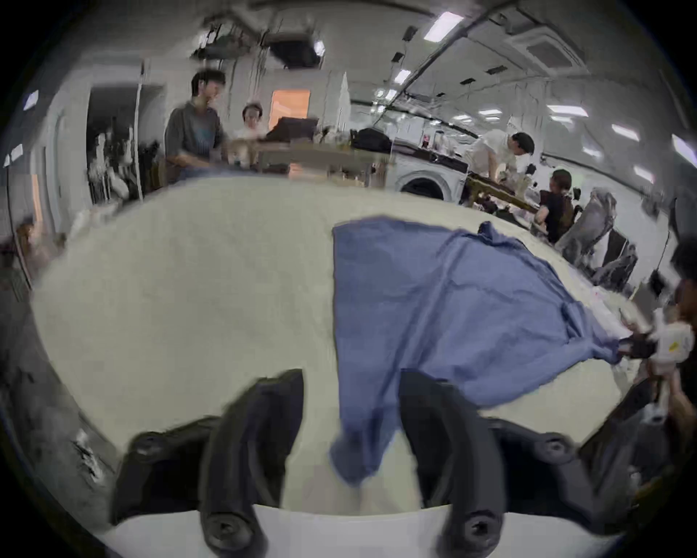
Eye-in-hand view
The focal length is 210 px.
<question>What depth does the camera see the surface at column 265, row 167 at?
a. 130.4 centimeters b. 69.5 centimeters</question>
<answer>a</answer>
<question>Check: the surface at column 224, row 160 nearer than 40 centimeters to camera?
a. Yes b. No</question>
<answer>b</answer>
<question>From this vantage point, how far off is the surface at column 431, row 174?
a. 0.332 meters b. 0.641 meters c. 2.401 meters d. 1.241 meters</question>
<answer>d</answer>
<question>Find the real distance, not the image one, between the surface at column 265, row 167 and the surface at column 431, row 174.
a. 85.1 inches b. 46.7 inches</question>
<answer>b</answer>
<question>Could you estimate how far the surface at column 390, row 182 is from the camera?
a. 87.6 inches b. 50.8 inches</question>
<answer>b</answer>
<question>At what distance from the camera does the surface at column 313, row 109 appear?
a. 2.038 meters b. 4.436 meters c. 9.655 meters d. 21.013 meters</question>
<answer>b</answer>
